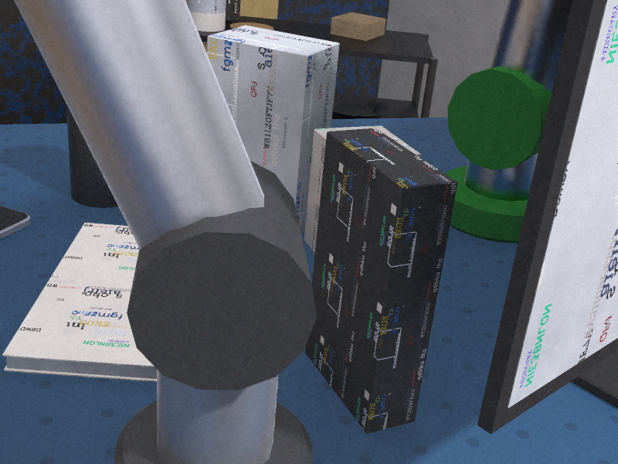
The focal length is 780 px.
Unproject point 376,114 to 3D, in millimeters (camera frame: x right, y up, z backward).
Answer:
(160, 277, -1852)

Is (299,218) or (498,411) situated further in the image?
(299,218)

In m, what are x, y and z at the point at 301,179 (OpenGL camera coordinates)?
(-0.007, 0.048, -0.705)

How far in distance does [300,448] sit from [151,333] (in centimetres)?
13.1

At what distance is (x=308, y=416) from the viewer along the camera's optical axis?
0.504m

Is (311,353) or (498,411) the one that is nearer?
(498,411)

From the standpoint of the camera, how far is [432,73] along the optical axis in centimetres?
172.7

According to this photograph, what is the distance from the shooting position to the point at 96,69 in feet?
0.984

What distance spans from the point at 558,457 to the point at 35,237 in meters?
0.466

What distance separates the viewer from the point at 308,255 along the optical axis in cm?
70.5

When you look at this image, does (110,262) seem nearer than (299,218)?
Yes

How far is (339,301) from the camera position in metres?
0.505

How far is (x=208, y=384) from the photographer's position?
13.91 inches

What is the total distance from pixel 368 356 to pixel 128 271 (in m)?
0.237

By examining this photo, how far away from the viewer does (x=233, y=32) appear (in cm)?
70.2

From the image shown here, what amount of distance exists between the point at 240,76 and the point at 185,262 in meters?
0.389

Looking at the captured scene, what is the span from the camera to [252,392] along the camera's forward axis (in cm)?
38.0
